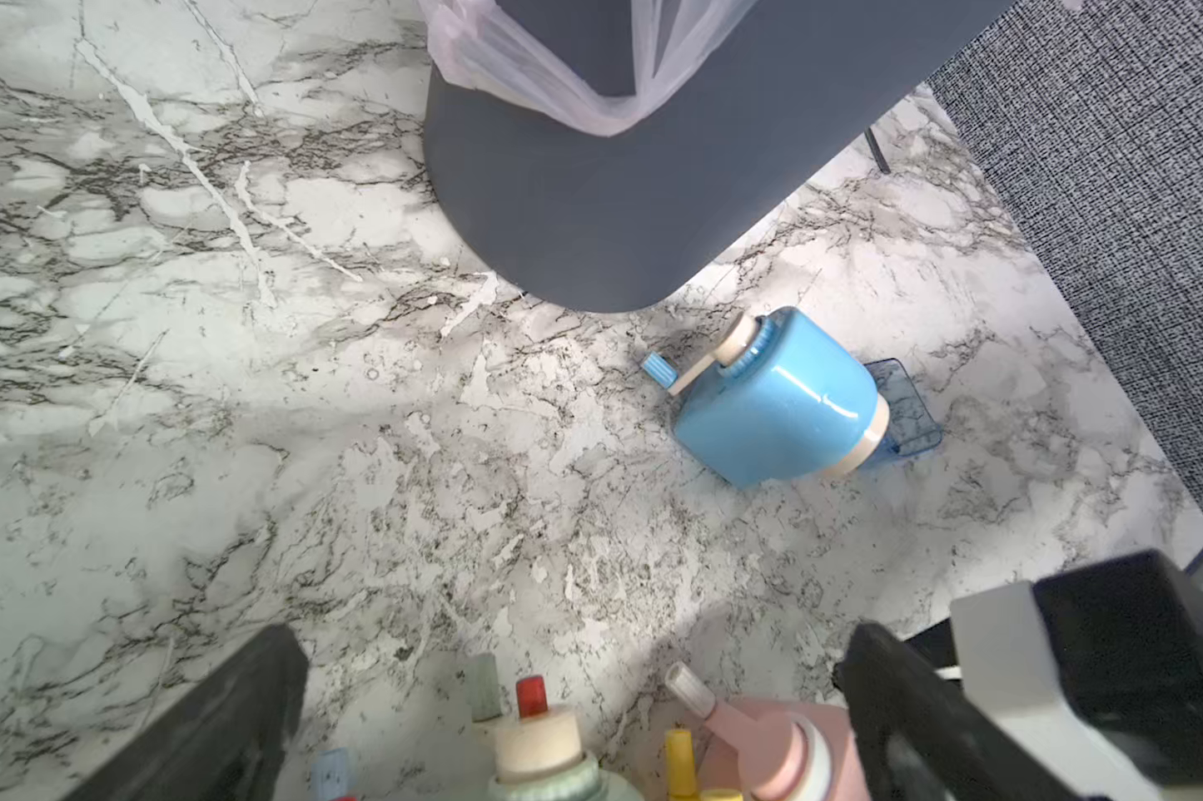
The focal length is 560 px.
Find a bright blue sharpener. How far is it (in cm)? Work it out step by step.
Location: (775, 413)
Edges: (770, 312), (812, 474)
Apparent size = √((812 - 770)² + (474 - 312)²) = 167 px
Physical size ≈ 7.2 cm
Distance = focal length × physical size / apparent size = 560 × 7.2 / 167 = 24.1 cm
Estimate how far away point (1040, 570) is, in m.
0.374
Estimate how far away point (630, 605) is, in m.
0.253
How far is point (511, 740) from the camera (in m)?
0.150
